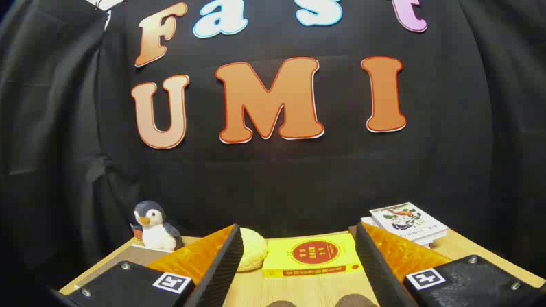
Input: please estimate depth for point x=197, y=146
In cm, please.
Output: 81.5 cm.
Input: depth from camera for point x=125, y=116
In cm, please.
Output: 87.3 cm.
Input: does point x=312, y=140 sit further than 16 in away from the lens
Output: Yes.
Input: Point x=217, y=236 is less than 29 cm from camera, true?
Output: Yes.
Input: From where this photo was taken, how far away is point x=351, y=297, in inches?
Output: 15.6 in.
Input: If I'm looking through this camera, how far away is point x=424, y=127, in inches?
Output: 28.1 in.
